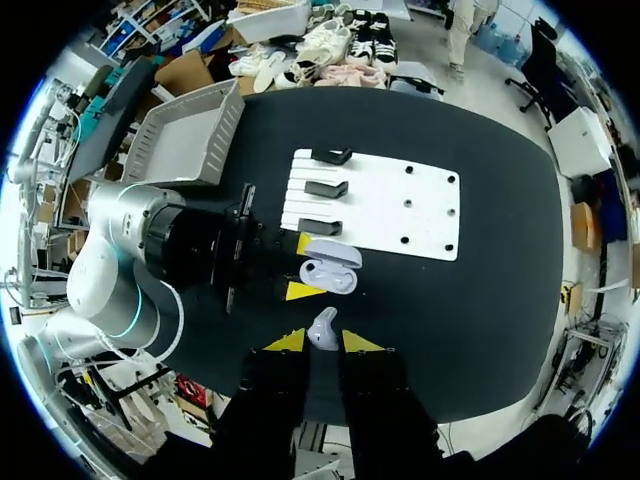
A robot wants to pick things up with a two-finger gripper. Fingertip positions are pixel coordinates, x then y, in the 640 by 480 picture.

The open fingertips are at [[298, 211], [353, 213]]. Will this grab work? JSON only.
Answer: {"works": false, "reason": "misses"}

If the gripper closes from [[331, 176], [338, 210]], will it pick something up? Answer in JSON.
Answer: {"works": true}

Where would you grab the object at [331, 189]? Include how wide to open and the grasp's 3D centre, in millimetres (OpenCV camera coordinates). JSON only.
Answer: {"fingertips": [[325, 205], [328, 180]], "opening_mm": 42, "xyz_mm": [4, -93, 328]}

